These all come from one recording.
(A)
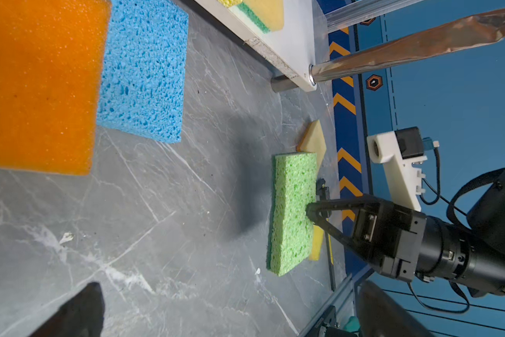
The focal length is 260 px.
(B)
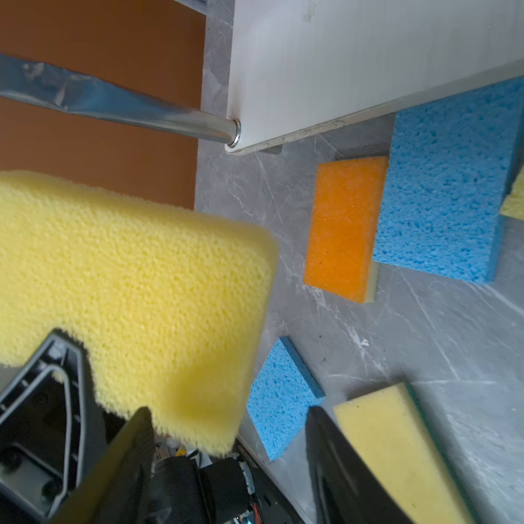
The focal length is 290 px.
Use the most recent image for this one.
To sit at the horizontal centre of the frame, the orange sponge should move left.
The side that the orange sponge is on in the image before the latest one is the left.
